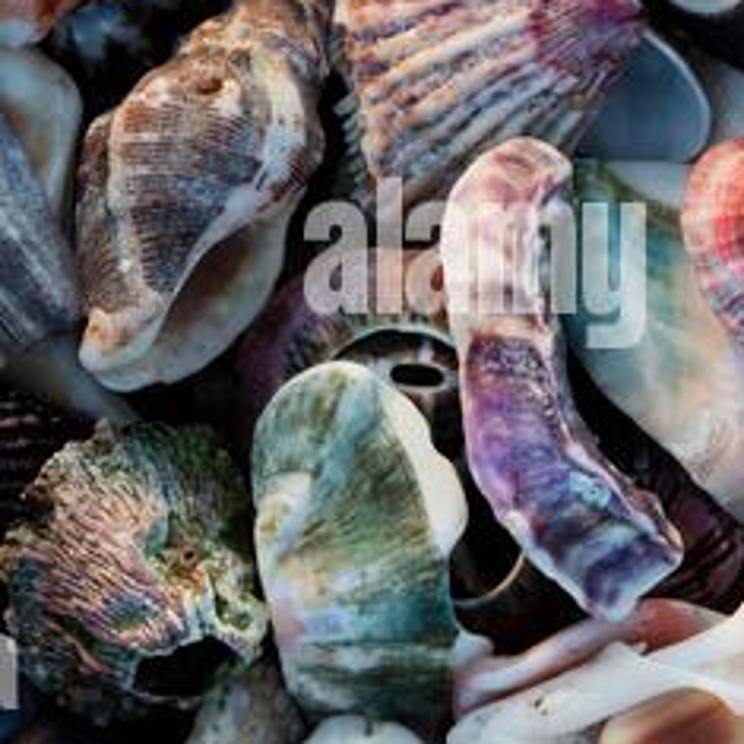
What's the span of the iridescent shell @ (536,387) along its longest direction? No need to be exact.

0.04m

